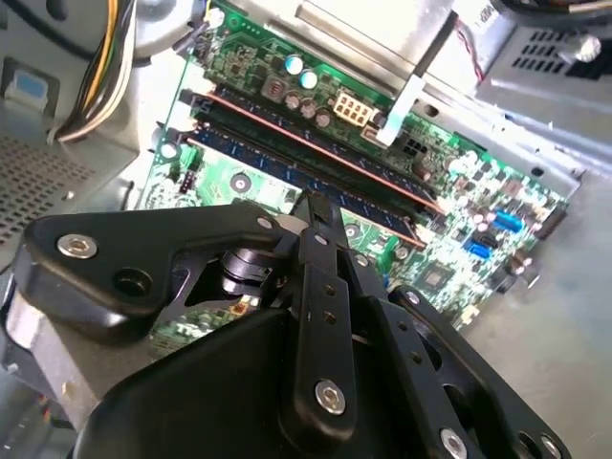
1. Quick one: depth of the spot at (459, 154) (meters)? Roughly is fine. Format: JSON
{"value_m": 0.22}
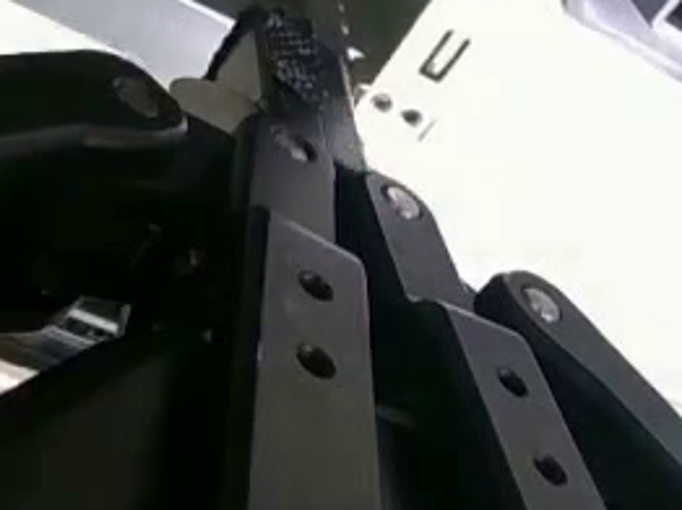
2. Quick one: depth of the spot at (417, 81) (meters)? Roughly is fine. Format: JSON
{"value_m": 0.21}
